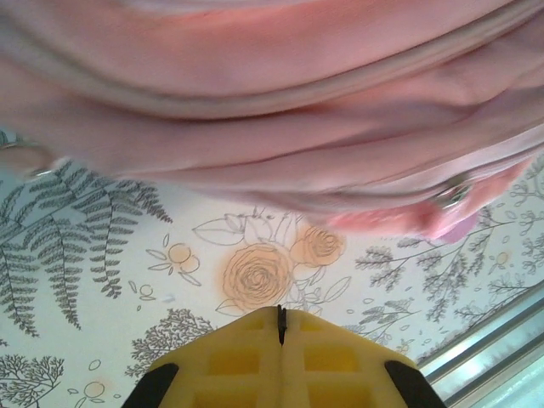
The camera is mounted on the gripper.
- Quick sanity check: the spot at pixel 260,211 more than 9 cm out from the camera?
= Yes.
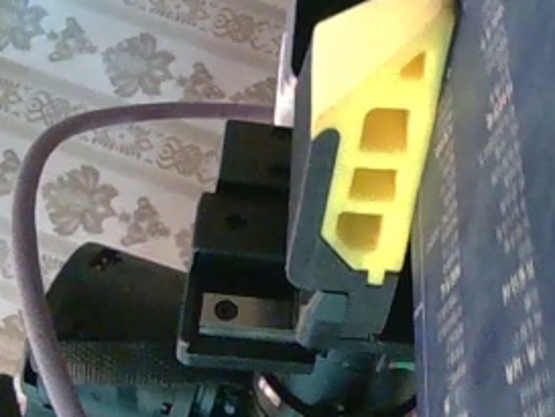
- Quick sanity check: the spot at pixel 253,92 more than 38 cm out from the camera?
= Yes.
